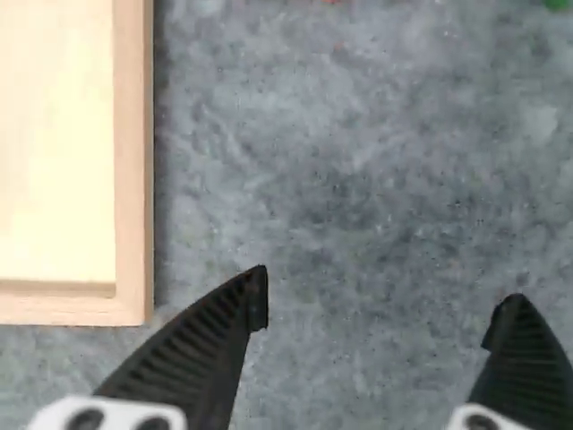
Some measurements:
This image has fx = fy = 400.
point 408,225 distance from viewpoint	14.2 cm
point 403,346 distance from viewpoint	14.6 cm
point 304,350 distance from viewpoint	14.5 cm
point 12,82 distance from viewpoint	13.5 cm
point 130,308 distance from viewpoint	13.7 cm
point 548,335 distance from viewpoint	9.7 cm
